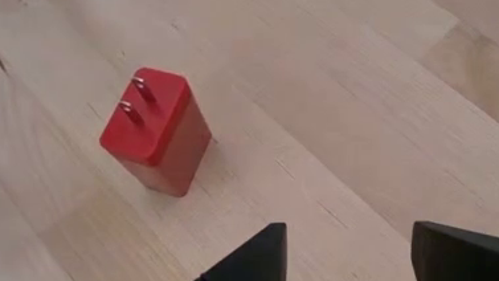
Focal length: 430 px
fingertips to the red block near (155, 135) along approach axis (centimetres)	9.7
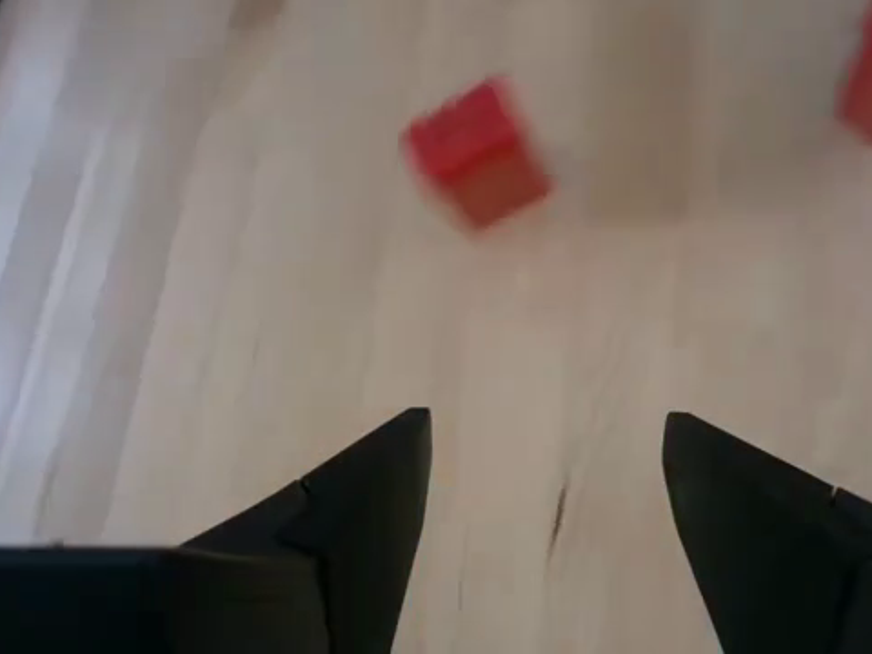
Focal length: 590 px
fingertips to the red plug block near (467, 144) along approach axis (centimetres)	14.0
